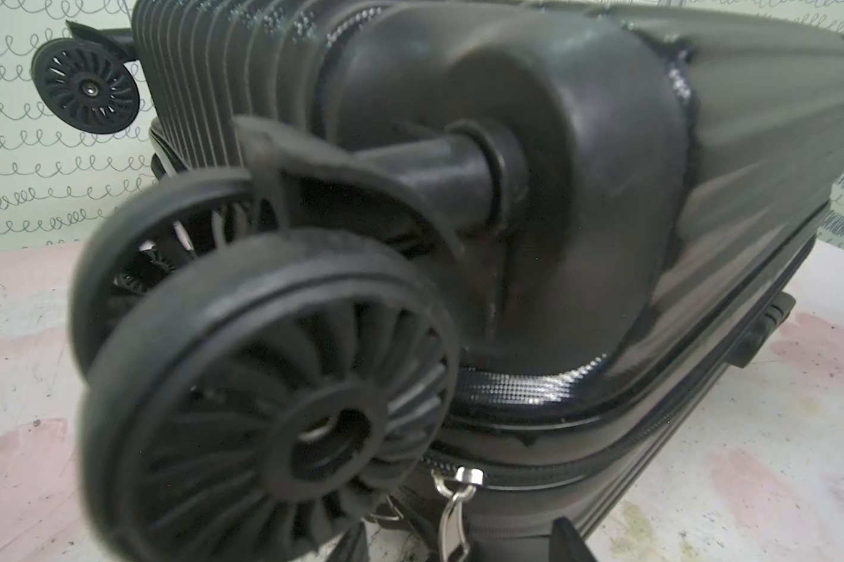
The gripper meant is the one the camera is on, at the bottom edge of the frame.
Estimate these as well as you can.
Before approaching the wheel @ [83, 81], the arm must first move 0.23 m to the left and 0.10 m up.
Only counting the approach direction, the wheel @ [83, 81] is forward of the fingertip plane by 0.22 m.
